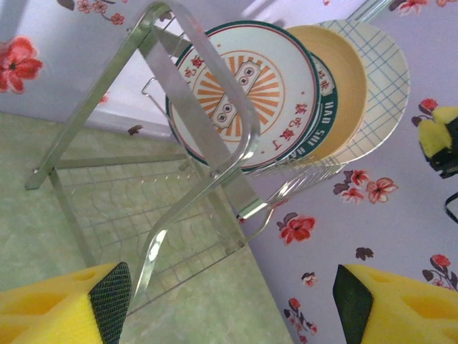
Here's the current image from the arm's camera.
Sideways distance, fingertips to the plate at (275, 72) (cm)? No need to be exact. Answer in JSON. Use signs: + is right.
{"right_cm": 5}

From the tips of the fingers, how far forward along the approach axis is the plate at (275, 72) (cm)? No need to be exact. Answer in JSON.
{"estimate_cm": 28}

